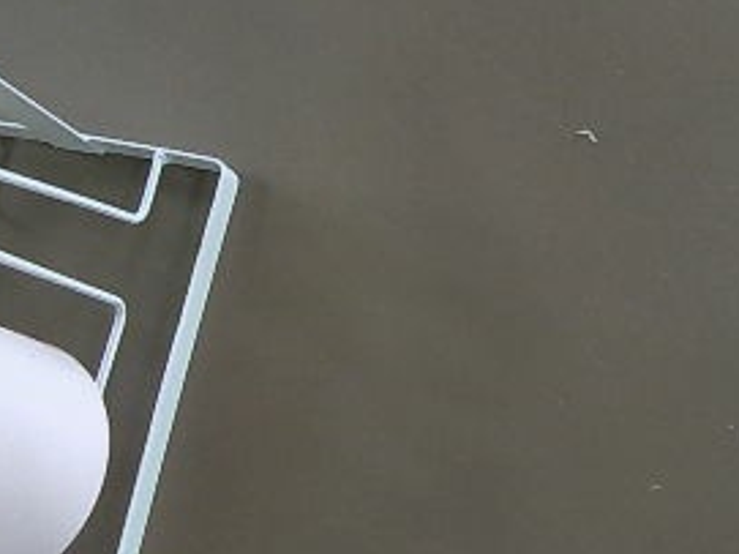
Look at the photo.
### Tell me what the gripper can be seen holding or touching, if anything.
I can't clearly see the gripper holding or touching anything in this photo.

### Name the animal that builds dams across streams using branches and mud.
The beaver builds dams across streams using branches and mud.

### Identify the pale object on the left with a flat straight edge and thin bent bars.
It looks like part of a wire rack.

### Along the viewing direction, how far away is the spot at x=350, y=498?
0.43 metres

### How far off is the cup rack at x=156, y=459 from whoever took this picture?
0.45 metres

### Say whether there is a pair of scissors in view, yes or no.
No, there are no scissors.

